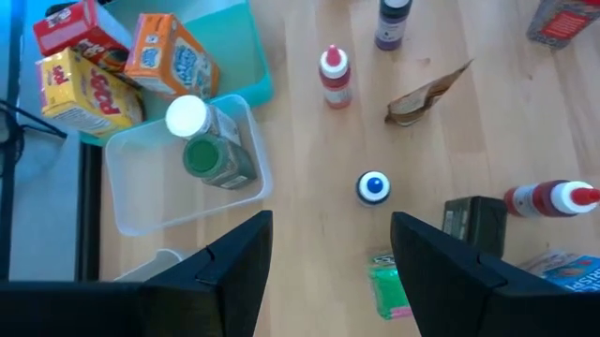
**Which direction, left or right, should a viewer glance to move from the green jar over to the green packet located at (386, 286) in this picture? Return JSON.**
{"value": "right"}

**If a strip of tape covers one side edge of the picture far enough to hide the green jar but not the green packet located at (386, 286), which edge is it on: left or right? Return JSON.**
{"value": "left"}

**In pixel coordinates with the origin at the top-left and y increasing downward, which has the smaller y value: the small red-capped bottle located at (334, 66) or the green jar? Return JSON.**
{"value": "the small red-capped bottle"}

